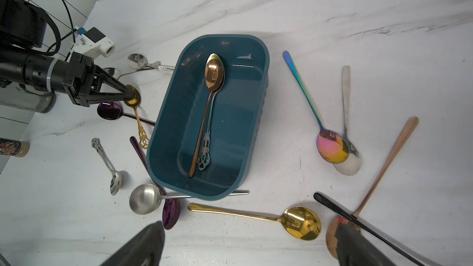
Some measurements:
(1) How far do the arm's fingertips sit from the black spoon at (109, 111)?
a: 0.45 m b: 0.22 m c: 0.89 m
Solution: a
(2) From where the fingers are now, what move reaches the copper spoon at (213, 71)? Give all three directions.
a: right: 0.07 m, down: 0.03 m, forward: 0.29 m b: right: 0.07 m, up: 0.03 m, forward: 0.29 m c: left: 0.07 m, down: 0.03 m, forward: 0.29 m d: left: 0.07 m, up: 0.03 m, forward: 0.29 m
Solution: d
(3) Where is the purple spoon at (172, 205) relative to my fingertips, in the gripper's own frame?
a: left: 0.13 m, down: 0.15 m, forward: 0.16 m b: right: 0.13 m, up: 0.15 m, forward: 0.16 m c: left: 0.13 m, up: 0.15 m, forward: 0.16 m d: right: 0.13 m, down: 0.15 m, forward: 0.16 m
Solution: a
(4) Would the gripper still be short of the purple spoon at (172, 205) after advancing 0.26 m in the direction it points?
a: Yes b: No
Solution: b
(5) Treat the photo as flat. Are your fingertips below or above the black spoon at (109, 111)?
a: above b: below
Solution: b
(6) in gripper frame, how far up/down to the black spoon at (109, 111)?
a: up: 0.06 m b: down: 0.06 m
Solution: b
